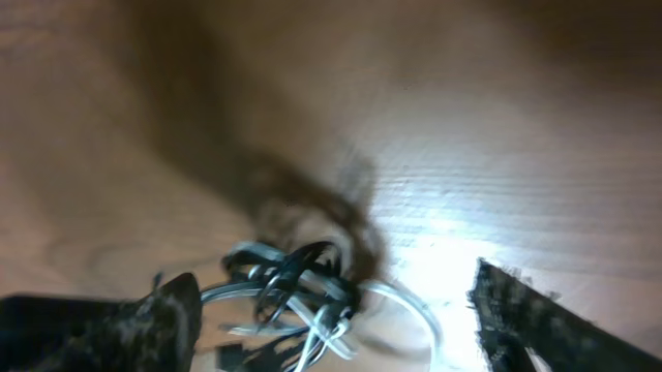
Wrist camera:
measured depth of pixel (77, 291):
40.5 centimetres.
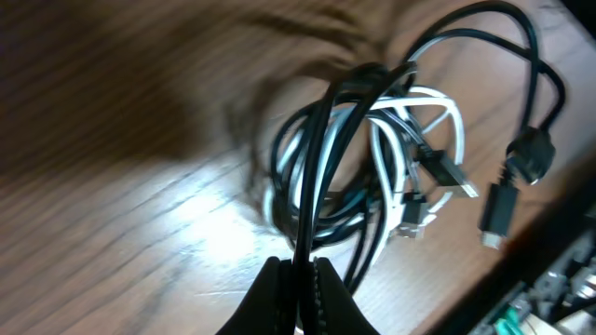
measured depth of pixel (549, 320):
26.5 centimetres.
